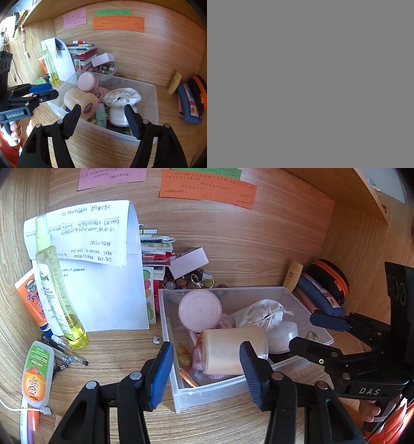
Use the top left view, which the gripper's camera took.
Q: How much more depth does the small green bottle near column 101, row 115 have than the white tub near column 119, row 116?
A: 25 mm
Q: how far away is the pink round jar near column 88, row 80 from the camera in this shot
A: 225 mm
Q: Is the surface at column 58, row 28 less than 540 mm away from where the picture was taken?
A: yes
Q: Give me the depth of the white drawstring pouch near column 123, row 98.
A: 180 mm
Q: In three-dimensional space, how far apart are the peach jar near column 80, row 101 and the white drawstring pouch near column 123, row 98?
A: 95 mm
